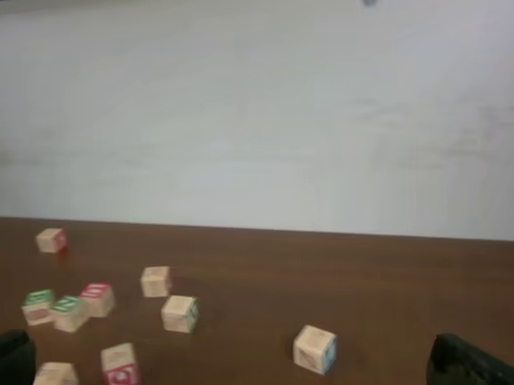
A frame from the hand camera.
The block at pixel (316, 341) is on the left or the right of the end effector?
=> Right.
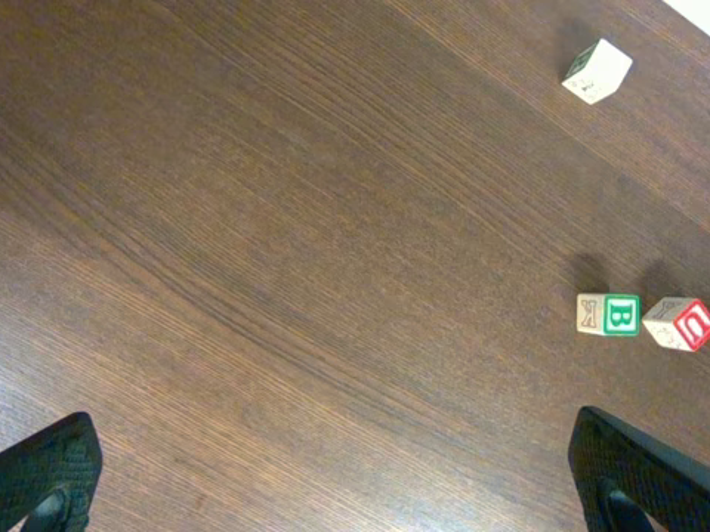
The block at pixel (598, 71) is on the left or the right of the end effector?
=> Right.
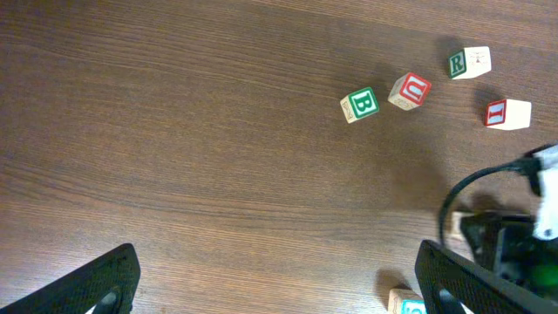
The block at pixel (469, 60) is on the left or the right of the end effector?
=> Right.
